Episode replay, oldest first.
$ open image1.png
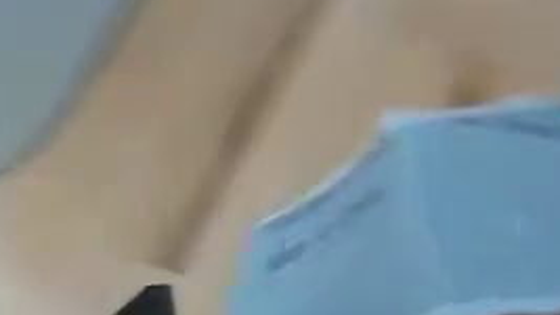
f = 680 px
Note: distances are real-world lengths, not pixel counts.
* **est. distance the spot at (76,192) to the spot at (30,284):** 3.0 centimetres
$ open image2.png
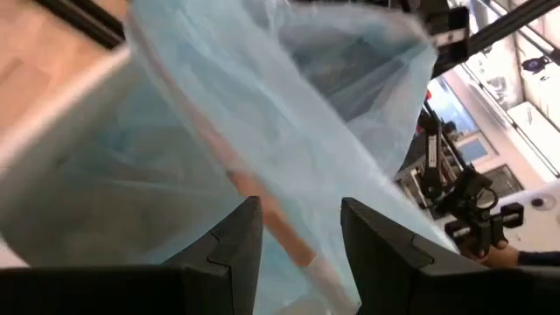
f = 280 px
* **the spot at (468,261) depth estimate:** 6.1 centimetres
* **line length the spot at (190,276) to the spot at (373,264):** 5.9 centimetres
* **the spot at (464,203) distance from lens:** 84.1 centimetres
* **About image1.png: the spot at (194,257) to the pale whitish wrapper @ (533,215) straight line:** 8.5 centimetres
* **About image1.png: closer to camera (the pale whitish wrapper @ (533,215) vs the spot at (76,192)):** The pale whitish wrapper @ (533,215)
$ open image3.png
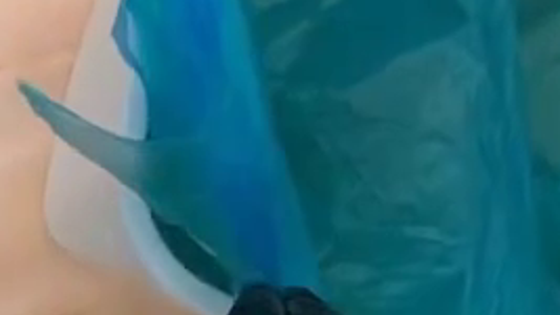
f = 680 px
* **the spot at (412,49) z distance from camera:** 20.2 centimetres
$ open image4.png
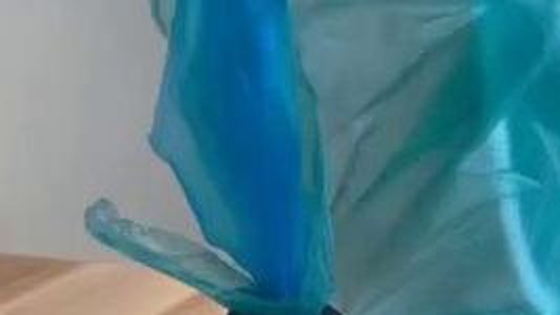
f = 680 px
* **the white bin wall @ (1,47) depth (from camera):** 34.9 centimetres
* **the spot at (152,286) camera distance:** 41.5 centimetres
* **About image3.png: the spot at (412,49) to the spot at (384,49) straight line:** 0.8 centimetres
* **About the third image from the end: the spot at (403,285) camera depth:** 6.5 centimetres
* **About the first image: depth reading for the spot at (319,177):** 15.8 centimetres
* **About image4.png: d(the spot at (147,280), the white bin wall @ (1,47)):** 16.1 centimetres
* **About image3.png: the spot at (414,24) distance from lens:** 20.3 centimetres
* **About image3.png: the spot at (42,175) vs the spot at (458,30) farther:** The spot at (42,175)
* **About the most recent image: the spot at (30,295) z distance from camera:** 34.8 centimetres
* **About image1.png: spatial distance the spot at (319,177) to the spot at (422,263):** 6.2 centimetres
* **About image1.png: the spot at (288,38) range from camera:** 19.2 centimetres
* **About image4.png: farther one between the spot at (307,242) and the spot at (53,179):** The spot at (53,179)
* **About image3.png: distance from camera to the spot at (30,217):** 38.1 centimetres
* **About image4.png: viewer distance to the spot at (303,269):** 10.3 centimetres
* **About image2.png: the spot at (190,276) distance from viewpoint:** 3.7 centimetres
